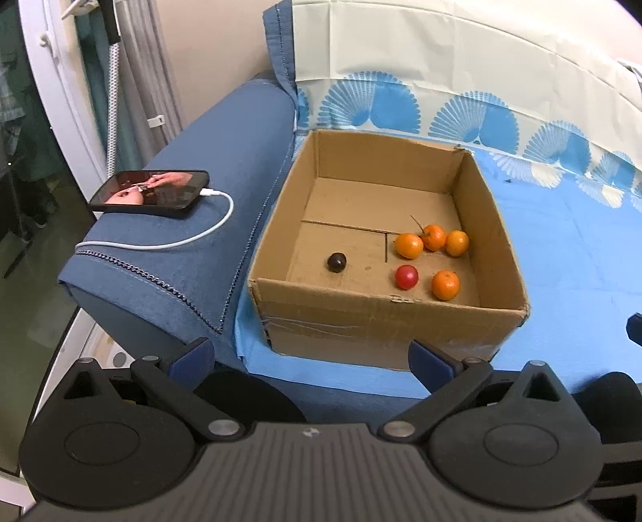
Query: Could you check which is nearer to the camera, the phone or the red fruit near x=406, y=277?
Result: The phone.
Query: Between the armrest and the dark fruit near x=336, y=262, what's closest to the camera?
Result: The armrest.
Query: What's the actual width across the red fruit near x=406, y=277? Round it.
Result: 3 cm.
